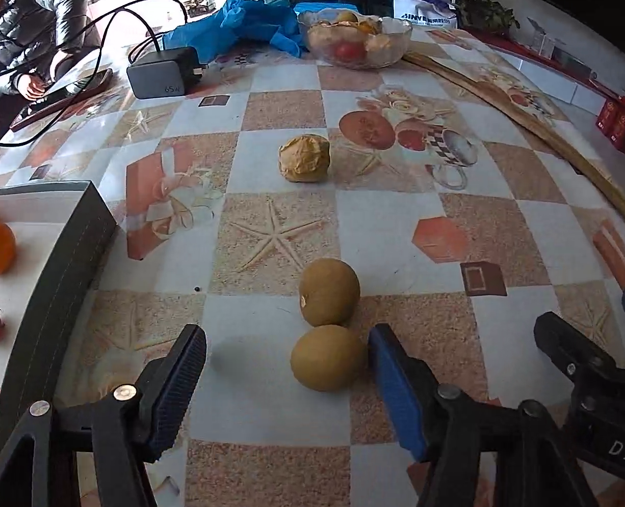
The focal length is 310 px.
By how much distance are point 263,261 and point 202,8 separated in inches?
48.63

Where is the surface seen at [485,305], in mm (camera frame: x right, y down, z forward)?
(87, 26, 138)

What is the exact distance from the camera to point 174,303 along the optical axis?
135 mm

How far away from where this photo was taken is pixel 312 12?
11.44 inches

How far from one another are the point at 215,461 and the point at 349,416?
5.5 cm

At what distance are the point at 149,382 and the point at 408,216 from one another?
0.485 feet

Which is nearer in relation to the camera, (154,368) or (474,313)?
(154,368)

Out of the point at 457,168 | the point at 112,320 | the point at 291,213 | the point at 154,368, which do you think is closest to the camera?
the point at 154,368

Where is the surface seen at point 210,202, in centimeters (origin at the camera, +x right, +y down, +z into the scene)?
(-5.8, -3.0, 17.2)

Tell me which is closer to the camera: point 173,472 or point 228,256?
point 173,472

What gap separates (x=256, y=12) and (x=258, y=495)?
43.0 centimetres

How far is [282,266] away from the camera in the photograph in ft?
0.487

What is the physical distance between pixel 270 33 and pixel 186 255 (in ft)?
0.981

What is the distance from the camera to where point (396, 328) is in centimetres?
13.2

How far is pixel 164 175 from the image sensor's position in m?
0.185

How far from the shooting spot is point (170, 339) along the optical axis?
0.412 feet

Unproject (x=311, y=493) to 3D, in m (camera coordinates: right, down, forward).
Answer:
(0.002, 0.090, 0.092)

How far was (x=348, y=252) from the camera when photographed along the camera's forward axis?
0.505 feet

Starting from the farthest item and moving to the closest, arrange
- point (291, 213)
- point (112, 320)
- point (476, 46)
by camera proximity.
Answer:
point (476, 46)
point (291, 213)
point (112, 320)

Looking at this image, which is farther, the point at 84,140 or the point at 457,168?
the point at 84,140

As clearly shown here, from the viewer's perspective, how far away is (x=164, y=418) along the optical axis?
0.068 metres

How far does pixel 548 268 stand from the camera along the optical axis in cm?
15.1

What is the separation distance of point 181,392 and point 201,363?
2.4 cm
